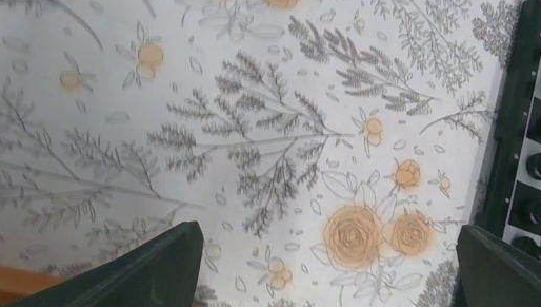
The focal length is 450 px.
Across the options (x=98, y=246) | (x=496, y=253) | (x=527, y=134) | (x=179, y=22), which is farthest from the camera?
(x=527, y=134)

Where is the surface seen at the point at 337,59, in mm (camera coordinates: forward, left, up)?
(287, -43, 59)

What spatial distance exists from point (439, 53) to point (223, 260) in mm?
199

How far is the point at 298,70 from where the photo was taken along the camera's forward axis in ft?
0.920

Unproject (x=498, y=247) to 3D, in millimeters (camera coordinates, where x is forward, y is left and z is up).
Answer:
(110, -60, -24)

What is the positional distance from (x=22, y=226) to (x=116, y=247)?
0.143 feet

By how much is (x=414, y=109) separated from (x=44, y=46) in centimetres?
21.5

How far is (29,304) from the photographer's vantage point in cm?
8.9

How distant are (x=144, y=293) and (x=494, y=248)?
0.287ft

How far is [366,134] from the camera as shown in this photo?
0.285m

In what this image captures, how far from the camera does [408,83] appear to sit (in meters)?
0.297

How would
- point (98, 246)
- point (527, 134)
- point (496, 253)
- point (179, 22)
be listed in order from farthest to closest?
point (527, 134), point (179, 22), point (98, 246), point (496, 253)

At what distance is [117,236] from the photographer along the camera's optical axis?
9.70 inches

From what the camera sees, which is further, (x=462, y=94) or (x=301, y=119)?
(x=462, y=94)

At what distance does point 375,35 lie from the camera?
0.295 metres

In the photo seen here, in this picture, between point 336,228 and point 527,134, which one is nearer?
point 336,228

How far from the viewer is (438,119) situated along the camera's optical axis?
29.8 centimetres

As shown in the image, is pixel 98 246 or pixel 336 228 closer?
pixel 98 246

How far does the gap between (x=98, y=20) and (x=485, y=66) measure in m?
0.252

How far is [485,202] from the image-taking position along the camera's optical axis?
29.3cm

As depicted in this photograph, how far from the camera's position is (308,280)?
0.869 ft

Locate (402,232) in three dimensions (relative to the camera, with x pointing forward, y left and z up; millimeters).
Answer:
(282, -86, -51)

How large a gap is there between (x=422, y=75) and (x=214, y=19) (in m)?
0.140
